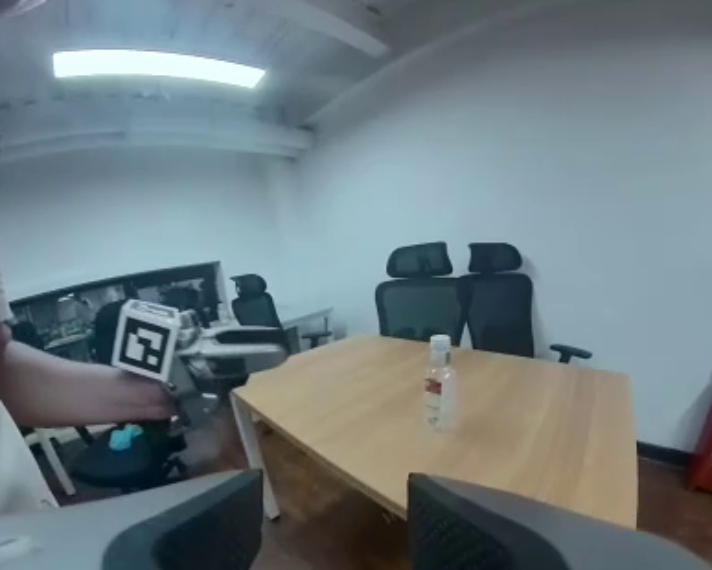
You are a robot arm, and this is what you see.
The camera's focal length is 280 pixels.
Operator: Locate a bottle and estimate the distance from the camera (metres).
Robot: (442, 379), 0.45 meters
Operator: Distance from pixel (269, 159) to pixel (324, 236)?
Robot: 1.08 meters
